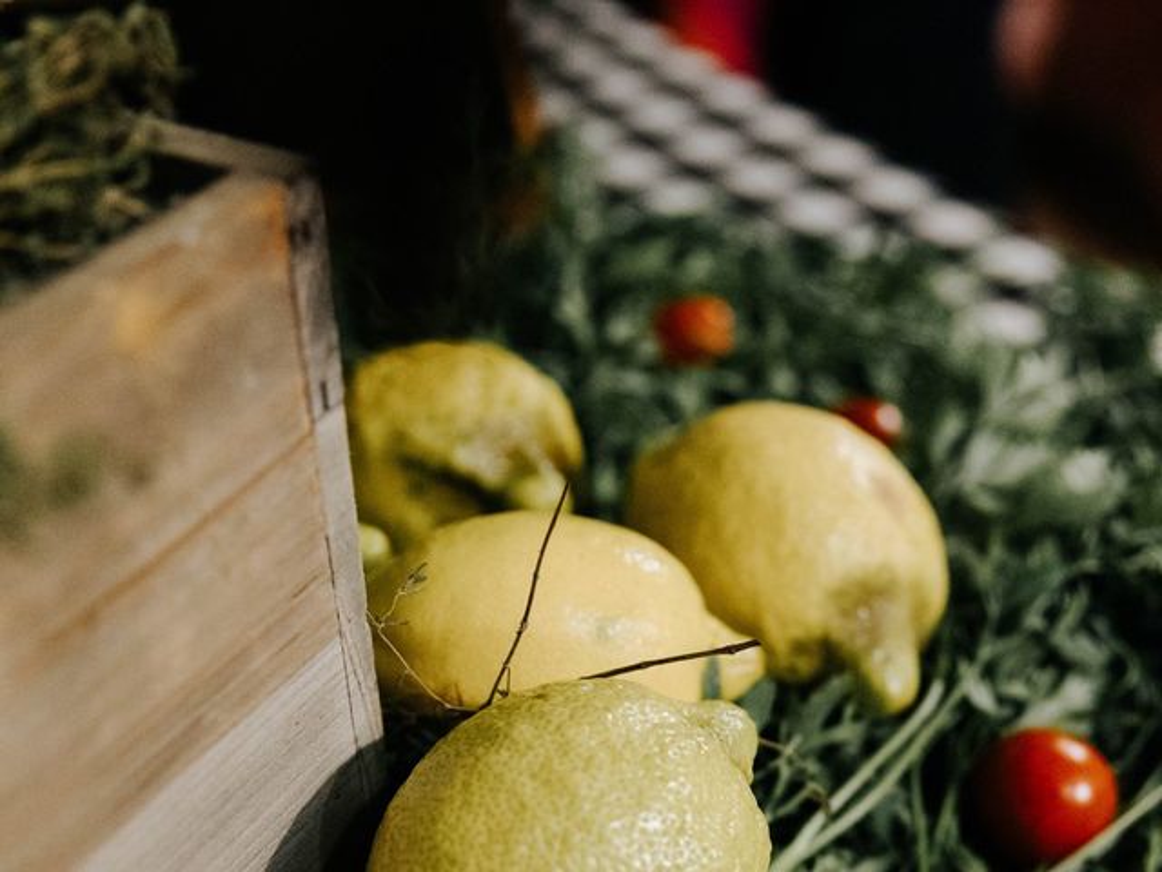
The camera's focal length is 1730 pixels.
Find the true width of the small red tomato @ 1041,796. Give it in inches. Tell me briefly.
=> Somewhere near 1.2 inches.
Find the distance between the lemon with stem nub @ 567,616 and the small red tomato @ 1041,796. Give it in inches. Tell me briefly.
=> 4.7 inches or so.
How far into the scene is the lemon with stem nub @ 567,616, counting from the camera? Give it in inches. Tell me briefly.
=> 13.7 inches, roughly.
